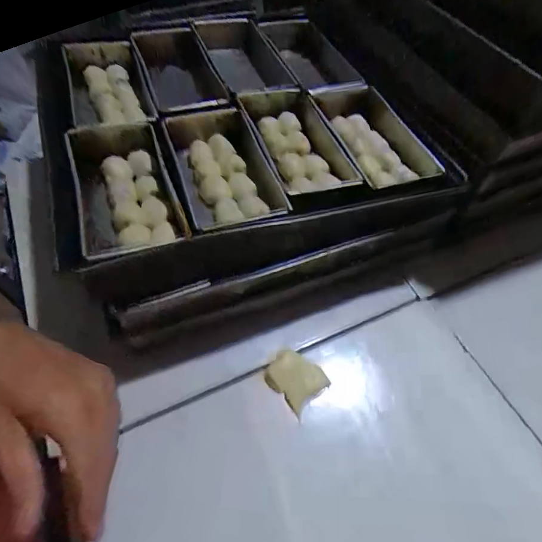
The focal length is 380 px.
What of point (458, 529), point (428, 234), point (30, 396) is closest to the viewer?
point (30, 396)

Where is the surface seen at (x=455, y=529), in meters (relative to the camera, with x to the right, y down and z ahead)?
(0.179, 0.249, 0.368)

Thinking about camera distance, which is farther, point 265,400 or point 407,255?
point 407,255

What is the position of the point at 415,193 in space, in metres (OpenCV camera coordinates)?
(0.163, -0.087, 0.429)

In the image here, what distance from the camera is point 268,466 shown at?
1.329ft

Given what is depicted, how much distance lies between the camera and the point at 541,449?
428mm

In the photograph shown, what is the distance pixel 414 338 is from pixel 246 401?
0.750ft

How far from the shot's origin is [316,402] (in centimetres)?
44.7

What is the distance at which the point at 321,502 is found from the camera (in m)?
0.384

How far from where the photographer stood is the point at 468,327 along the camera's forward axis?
536 mm

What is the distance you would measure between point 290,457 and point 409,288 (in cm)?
28.0

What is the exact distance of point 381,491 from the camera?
386 mm

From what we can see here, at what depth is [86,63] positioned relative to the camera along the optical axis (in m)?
0.596

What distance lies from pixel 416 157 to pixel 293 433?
0.402m

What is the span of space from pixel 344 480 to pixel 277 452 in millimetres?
73

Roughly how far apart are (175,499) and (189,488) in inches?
0.62

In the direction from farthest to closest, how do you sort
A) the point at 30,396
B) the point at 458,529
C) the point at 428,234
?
the point at 428,234 > the point at 458,529 > the point at 30,396

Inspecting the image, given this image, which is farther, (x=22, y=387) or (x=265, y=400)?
(x=265, y=400)

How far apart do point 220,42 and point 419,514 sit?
726mm

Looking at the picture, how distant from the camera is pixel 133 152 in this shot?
1.573ft

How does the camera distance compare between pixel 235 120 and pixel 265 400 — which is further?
pixel 235 120

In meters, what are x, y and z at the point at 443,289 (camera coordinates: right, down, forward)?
(0.261, 0.028, 0.576)

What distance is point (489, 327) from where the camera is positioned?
0.537m
